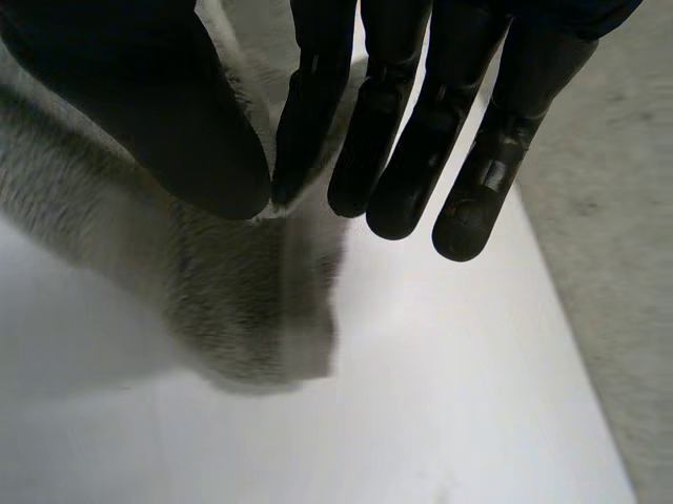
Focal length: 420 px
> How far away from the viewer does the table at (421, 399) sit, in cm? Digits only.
26.4
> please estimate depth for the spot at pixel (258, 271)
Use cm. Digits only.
20.8
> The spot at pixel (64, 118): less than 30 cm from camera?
yes
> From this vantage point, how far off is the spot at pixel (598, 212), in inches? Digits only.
20.6
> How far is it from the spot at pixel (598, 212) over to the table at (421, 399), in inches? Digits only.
16.1
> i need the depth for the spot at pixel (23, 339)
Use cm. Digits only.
13.1
